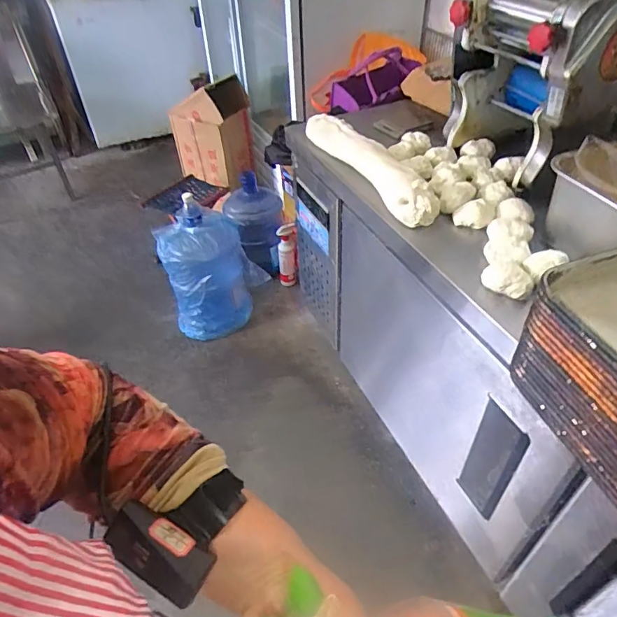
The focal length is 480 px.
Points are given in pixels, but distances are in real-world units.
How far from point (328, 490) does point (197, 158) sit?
1.499 metres

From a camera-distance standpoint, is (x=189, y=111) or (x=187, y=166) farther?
(x=187, y=166)

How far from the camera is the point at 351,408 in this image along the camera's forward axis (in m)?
1.601

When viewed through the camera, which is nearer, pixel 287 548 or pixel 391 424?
pixel 287 548

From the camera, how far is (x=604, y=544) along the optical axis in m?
0.695

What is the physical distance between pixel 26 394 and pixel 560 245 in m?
0.857

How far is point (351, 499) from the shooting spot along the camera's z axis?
1390 millimetres

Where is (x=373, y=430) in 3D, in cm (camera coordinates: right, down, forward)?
(21.2, 39.5, 155.1)

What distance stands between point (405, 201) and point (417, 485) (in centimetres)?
83.4

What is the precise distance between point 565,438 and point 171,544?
47.2cm

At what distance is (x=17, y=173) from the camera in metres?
2.364

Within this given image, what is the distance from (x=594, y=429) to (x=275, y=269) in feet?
5.131

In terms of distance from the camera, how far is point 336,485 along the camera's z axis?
4.690ft

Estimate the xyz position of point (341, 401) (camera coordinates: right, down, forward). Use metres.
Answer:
(0.110, 0.316, 1.622)

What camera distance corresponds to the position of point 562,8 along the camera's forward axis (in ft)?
2.567

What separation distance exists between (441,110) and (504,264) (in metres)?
0.811

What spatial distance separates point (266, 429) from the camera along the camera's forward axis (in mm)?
1588

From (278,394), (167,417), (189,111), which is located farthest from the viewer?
(189,111)

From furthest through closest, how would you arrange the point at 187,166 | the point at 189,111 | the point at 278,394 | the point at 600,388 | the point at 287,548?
the point at 187,166 > the point at 189,111 > the point at 278,394 > the point at 600,388 > the point at 287,548

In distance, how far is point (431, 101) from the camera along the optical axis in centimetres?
142.8

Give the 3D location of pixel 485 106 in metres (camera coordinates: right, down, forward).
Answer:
(0.411, -0.469, 1.115)

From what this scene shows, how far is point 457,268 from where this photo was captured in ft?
3.162

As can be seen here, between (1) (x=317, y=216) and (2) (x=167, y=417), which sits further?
(1) (x=317, y=216)
